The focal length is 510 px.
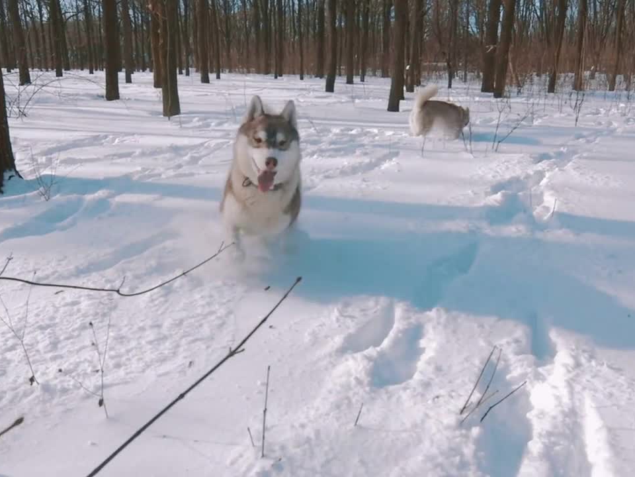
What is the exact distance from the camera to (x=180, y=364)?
2.16 m

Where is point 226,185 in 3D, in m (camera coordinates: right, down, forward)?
(-0.64, -0.37, 3.56)

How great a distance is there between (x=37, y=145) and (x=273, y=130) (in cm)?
494

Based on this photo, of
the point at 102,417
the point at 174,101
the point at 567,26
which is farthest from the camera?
the point at 567,26

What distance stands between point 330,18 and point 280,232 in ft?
45.7

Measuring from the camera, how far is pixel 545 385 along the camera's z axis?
2053mm

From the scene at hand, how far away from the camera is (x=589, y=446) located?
68.3 inches

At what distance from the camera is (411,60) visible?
14091 millimetres

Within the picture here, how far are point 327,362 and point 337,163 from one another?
3.97 m

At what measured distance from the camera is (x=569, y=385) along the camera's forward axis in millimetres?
2030

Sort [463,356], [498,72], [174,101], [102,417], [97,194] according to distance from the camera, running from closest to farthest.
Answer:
1. [102,417]
2. [463,356]
3. [97,194]
4. [174,101]
5. [498,72]

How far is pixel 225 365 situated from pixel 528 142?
6.31m

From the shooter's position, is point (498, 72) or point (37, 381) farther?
point (498, 72)

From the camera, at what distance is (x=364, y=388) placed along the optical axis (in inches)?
79.7

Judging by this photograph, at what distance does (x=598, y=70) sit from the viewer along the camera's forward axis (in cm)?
2120

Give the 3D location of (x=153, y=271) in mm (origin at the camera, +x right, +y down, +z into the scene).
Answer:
(-1010, 205, 3113)

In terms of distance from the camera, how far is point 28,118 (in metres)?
9.13

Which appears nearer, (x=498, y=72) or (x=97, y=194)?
(x=97, y=194)

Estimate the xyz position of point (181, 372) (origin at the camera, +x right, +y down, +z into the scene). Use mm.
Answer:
(-561, 552, 2095)

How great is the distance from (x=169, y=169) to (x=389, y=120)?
5.32 m

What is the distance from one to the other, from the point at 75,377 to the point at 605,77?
23067 mm

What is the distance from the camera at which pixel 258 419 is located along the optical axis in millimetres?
1819
